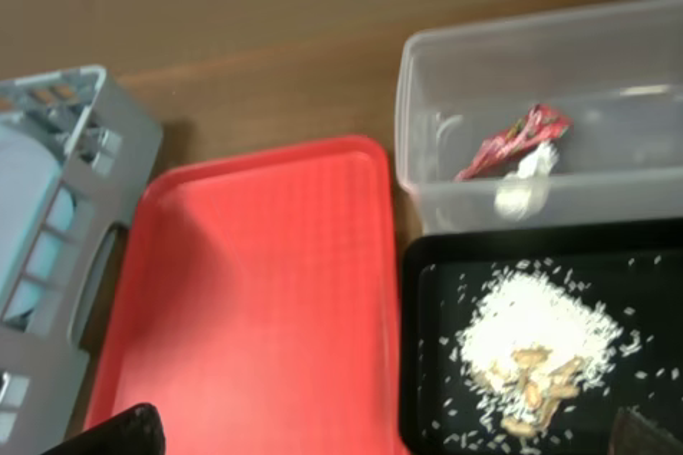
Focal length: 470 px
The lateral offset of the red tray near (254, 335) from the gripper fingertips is 13 centimetres to the left.
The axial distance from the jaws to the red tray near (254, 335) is 30 centimetres.
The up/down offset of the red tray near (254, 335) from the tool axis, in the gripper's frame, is 18 centimetres down.
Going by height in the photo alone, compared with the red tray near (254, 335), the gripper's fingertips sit lower.
